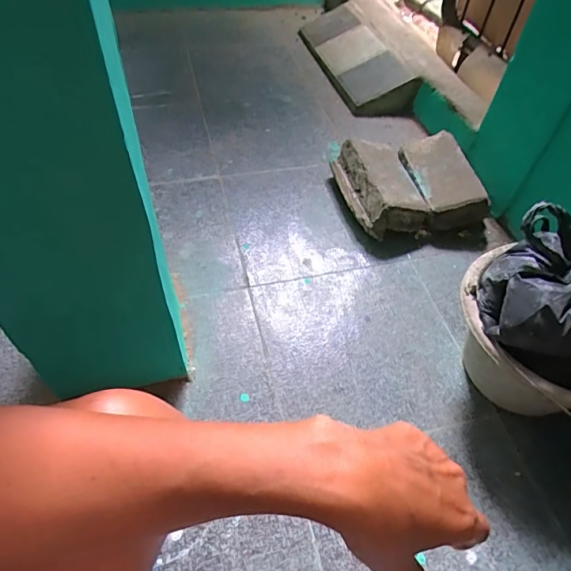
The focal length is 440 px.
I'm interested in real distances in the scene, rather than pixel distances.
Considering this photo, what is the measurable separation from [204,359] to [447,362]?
0.373 metres

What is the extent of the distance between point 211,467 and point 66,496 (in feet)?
0.218

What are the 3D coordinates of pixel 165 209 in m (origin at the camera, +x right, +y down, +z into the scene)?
(-0.236, -0.150, 0.869)

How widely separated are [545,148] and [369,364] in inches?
18.86

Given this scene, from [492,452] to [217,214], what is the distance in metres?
0.611

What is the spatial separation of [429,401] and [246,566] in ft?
1.073

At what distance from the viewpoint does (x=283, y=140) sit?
1010 millimetres

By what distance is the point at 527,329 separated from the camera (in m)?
0.499

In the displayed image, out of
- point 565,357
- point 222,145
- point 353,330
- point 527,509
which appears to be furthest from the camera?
point 222,145

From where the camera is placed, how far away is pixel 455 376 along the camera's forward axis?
0.670 metres

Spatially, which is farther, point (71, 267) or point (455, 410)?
point (455, 410)

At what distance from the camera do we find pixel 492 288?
548mm

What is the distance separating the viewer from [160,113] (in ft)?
3.562

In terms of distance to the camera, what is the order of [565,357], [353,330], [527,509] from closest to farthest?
[565,357], [527,509], [353,330]

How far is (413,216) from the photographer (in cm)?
81.7

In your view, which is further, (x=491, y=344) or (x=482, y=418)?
(x=482, y=418)

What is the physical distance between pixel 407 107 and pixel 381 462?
1081 mm

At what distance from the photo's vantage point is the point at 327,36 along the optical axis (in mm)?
1287

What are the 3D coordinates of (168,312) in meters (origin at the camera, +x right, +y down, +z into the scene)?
(-0.138, 0.032, 0.524)

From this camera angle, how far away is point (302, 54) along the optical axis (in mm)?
1248

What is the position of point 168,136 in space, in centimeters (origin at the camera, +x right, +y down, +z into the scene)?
(-27.4, -34.8, 103.2)

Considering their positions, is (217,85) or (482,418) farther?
(217,85)

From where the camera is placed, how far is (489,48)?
3.624ft
